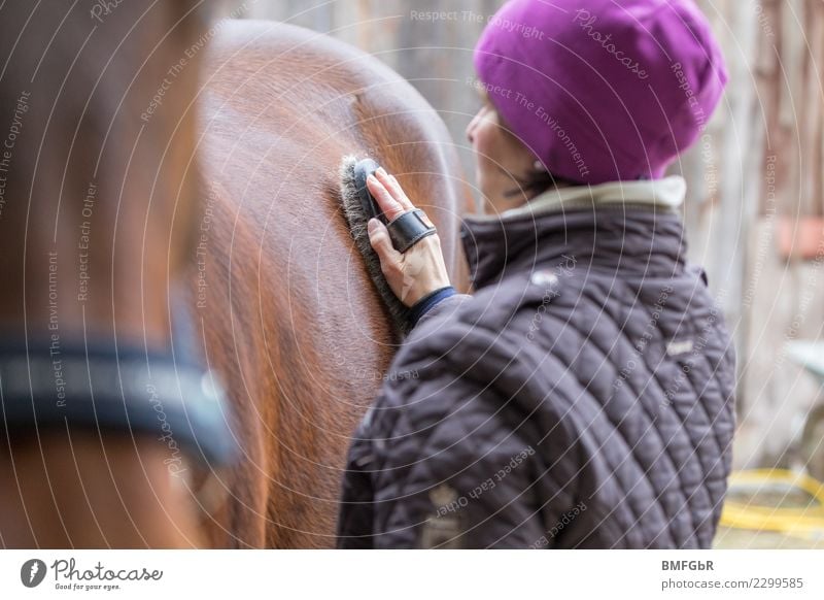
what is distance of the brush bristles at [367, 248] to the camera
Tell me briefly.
The brush bristles at [367, 248] sits about 1.71 m away.
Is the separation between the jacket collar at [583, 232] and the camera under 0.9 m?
no
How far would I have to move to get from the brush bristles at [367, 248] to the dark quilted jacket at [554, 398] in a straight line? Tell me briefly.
The distance is about 0.37 m.
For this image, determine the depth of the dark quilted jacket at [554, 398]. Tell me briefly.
1.45 m from the camera.
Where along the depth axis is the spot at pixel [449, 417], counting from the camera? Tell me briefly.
Looks like 1.45 m.
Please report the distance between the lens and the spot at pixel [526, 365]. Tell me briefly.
About 1.44 m from the camera.
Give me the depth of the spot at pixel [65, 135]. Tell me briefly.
Close to 1.21 m.
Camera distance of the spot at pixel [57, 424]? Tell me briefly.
Approximately 1.22 m.
